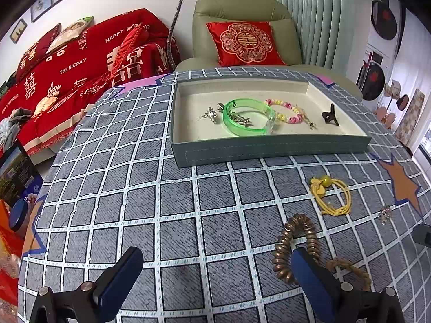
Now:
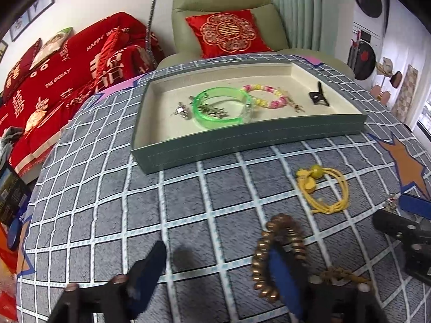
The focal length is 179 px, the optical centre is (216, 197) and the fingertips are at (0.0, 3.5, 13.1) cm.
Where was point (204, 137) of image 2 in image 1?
[234, 142]
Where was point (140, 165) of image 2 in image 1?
[175, 158]
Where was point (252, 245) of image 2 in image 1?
[274, 235]
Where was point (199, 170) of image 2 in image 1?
[229, 169]
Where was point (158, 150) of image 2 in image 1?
[193, 148]
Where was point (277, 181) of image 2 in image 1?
[294, 186]
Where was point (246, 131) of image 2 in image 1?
[269, 141]
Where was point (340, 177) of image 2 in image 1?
[345, 188]
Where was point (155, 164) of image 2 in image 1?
[189, 160]
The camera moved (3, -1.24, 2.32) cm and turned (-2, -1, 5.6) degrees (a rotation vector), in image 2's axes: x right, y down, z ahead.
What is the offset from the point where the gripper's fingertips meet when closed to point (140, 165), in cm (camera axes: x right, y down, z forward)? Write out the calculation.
In image 1: (175, 158)
Lens distortion: too large to triangulate
Depth by eye ≈ 16.0 cm
Right of the camera ≈ -7.3 cm
Down from the camera ≈ -3.1 cm
Offset = (right, down, depth) - fingertips = (-7.3, -3.1, 16.0) - (0.0, 3.5, 13.1) = (-7.3, -6.6, 2.9) cm
Would the fingertips close on that exact spot? no
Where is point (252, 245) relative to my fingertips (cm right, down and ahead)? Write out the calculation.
In image 1: (274, 235)
Lens distortion: too large to triangulate
Depth by eye ≈ 12.6 cm
Right of the camera = (x - centre x) × depth / focal length = (252 - 216) × 12.6 / 179 = 2.5 cm
Down from the camera = (y - centre y) × depth / focal length = (245 - 197) × 12.6 / 179 = 3.4 cm
Offset = (right, down, depth) - fingertips = (2.5, 3.4, 12.6) - (0.0, 3.5, 13.1) = (2.5, -0.1, -0.5) cm
Would the fingertips close on that exact spot? maybe
